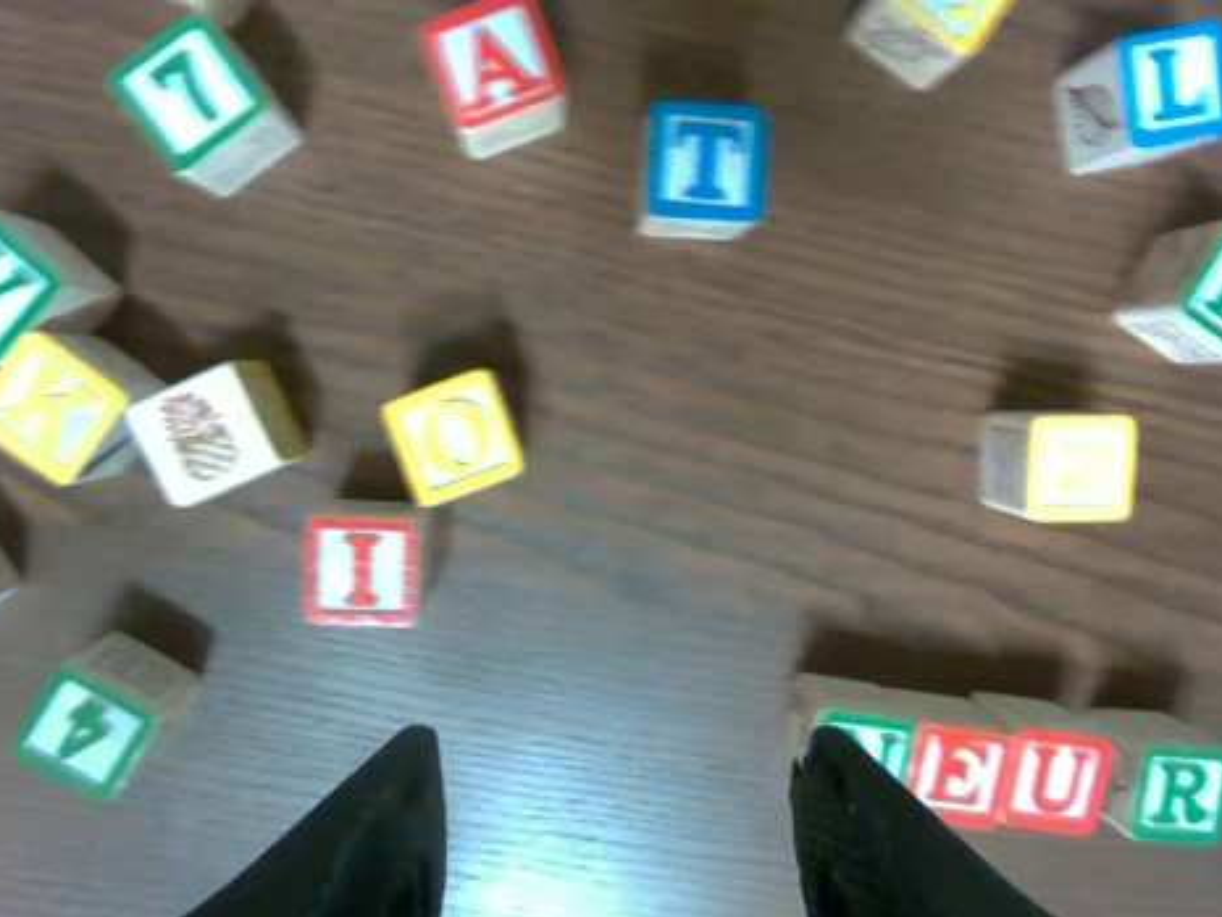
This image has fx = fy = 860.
Q1. If image x increased to the left instead, would the x of the blank yellow cube at pixel (x=67, y=382) minus the x of the yellow-faced cube at pixel (x=453, y=434) be negative or positive?
A1. Positive.

Q2. If you tore the picture into two strips with a vertical tear separating the blank yellow cube at pixel (x=67, y=382) from the yellow-faced cube at pixel (x=453, y=434), which strip would the blank yellow cube at pixel (x=67, y=382) be on, the left or right strip?
A2. Left.

